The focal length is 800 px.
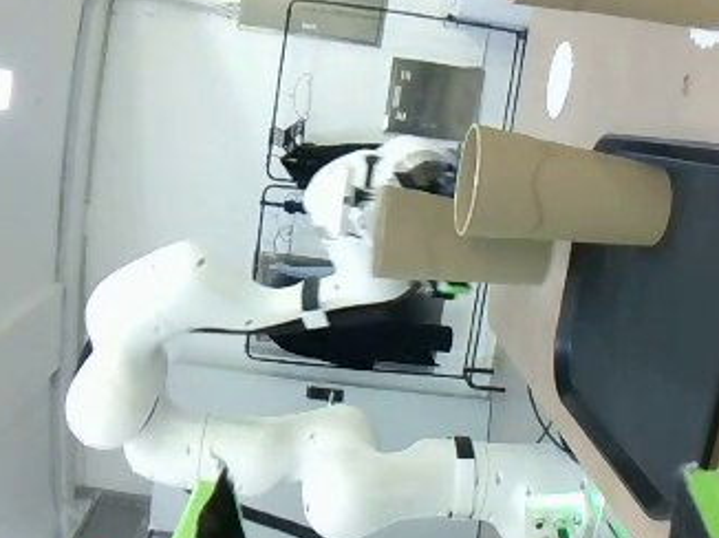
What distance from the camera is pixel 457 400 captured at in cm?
449.4

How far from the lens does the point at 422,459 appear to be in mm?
1036

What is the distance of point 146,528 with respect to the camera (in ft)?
15.284

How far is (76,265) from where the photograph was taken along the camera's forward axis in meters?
4.325

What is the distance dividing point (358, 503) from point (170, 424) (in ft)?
0.921

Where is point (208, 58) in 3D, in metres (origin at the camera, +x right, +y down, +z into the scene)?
(-0.852, -1.158, 4.286)

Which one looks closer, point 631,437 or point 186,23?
point 631,437

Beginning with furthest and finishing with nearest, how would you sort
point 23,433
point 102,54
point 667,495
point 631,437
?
point 102,54, point 23,433, point 631,437, point 667,495

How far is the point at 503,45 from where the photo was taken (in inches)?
166.45

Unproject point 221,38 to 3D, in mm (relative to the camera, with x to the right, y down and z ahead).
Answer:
(-780, -1267, 4270)

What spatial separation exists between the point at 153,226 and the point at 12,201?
1.023 meters

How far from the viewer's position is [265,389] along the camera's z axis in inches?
178.05

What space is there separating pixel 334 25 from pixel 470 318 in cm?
181.0

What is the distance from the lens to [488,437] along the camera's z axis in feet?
14.704

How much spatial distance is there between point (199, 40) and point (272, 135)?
680 mm

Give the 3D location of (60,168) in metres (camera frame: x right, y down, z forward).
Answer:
(-1.596, -0.526, 4.041)

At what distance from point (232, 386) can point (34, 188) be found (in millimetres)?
1595

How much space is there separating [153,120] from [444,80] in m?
1.632

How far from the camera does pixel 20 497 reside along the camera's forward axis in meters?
3.869

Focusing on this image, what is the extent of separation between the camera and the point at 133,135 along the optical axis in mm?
4353

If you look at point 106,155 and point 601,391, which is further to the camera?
point 106,155

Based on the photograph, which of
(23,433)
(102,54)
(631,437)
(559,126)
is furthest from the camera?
(102,54)

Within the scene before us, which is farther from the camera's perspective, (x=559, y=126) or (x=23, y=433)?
(x=23, y=433)
